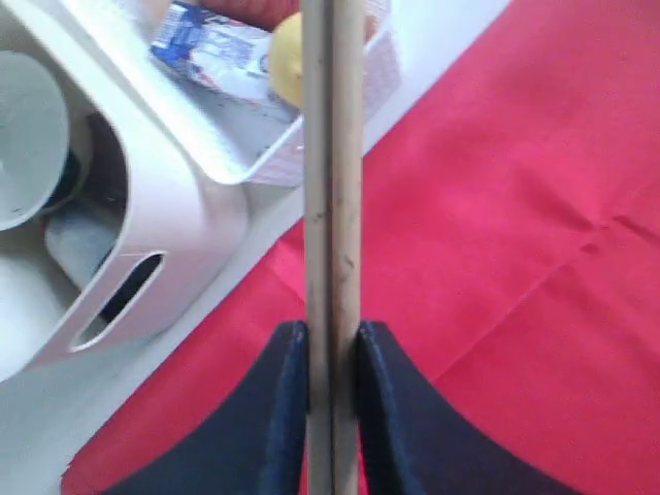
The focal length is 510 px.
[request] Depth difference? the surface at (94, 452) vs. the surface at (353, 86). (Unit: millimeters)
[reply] 292
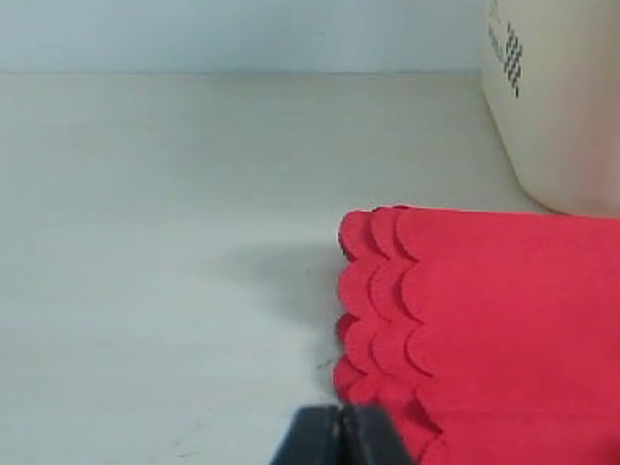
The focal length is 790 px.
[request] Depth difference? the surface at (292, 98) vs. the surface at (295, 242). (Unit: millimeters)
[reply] 166
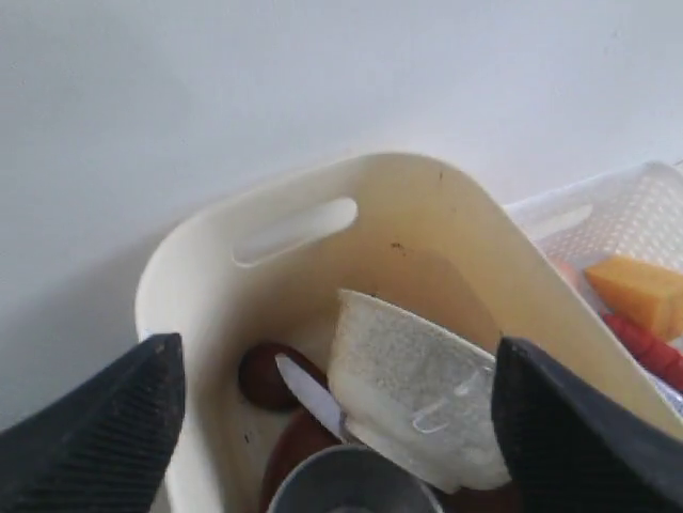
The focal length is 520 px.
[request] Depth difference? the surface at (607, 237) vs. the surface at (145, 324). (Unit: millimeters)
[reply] 171
